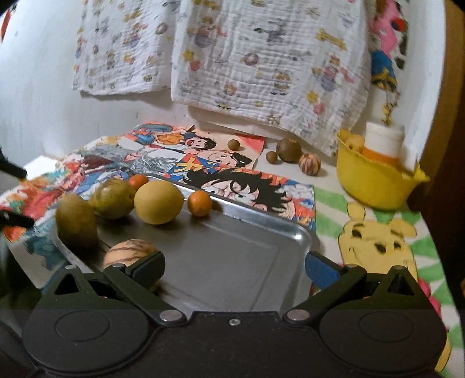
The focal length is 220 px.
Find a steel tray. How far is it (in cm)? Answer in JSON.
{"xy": [239, 257], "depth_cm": 23.8}
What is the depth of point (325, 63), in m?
0.374
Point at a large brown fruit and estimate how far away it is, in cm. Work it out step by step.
Pixel: (288, 149)
Edge pixels: (286, 162), (291, 139)
Size in pixels = sqrt((291 - 286)^2 + (162 - 139)^2) = 24 px
True size: about 5.5 cm
Distance = focal length * true size / size in pixels = 220 * 5.5 / 24 = 50.4 cm
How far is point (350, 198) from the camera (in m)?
0.390
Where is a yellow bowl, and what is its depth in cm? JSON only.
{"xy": [378, 185], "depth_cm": 32.0}
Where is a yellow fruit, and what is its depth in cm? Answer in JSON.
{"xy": [159, 201], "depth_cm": 24.3}
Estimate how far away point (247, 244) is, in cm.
25.7
